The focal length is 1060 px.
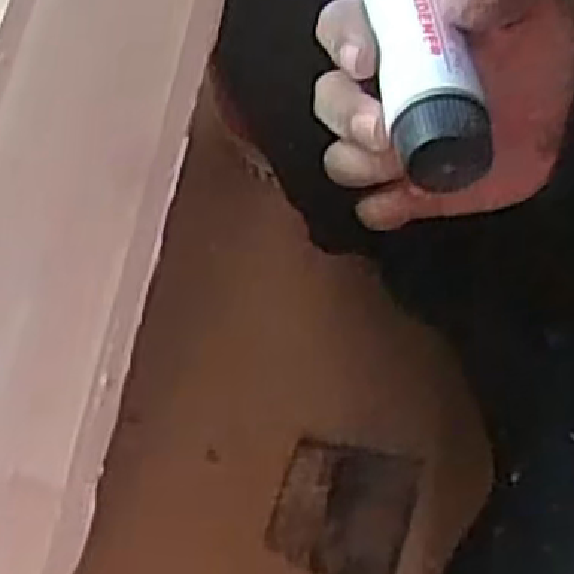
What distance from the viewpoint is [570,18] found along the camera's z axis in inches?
15.63

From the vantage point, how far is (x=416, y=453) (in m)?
0.845

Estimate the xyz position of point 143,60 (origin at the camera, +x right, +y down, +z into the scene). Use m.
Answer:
(-0.053, -0.085, 0.392)

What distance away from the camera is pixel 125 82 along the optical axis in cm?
39.0

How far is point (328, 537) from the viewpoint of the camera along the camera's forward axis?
2.684 ft

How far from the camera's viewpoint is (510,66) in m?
0.405

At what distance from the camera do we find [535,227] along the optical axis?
0.448 m

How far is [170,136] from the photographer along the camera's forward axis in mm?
384

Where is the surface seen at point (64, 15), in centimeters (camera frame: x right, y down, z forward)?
(-8.0, -9.8, 37.8)

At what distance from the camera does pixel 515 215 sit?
1.467ft

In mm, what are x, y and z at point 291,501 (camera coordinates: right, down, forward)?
(5, 158, 820)

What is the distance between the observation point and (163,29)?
1.296ft
